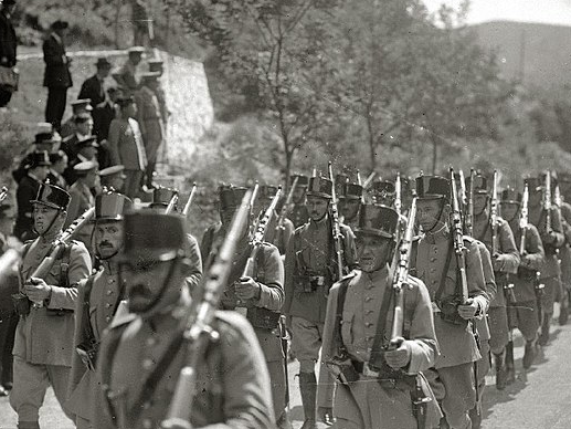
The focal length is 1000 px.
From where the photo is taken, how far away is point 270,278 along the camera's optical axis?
7.77 metres

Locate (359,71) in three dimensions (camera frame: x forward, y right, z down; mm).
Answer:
(12283, 905, -1751)

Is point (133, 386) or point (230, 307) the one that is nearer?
point (133, 386)

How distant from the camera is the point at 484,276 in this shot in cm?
802

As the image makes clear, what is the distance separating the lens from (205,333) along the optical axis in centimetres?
382

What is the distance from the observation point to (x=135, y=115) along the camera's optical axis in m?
13.3

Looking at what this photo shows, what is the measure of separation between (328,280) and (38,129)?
4.37m

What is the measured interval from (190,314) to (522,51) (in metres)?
14.0

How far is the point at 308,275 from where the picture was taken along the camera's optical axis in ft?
30.4

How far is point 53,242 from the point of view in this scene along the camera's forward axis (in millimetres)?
7506

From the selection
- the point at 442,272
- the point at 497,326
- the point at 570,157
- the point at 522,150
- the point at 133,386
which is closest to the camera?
the point at 133,386

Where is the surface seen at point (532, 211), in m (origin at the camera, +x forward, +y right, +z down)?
(13.72, 3.37, -0.04)

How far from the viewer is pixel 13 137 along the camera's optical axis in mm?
14184

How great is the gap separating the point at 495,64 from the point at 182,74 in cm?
538

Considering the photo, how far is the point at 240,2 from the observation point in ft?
34.8

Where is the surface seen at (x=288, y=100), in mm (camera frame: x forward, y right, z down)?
(11610, 38, -1326)

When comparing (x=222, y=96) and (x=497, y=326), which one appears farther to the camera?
(x=222, y=96)

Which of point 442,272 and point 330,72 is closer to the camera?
point 442,272

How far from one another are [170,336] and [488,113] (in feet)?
43.8

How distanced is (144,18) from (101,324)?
9.85 m

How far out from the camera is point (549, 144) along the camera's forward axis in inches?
1229

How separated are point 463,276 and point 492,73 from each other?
393 inches

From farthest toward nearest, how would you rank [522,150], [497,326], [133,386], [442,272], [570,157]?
[570,157]
[522,150]
[497,326]
[442,272]
[133,386]
